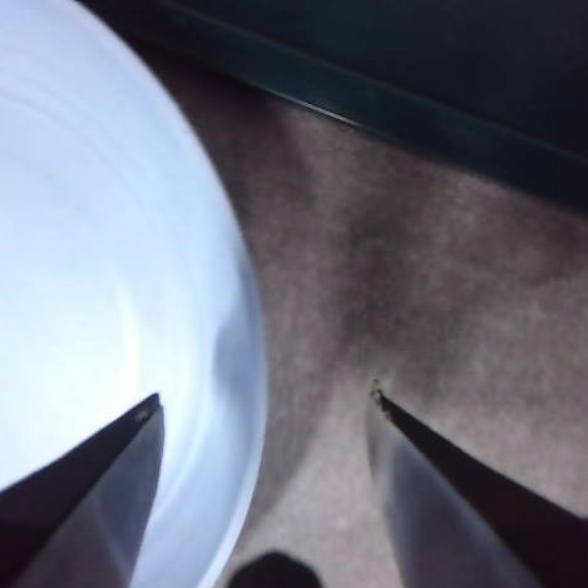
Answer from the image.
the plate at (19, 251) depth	16.1 cm
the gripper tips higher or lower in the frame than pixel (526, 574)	higher
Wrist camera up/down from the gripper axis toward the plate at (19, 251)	up
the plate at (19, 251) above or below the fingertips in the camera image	above
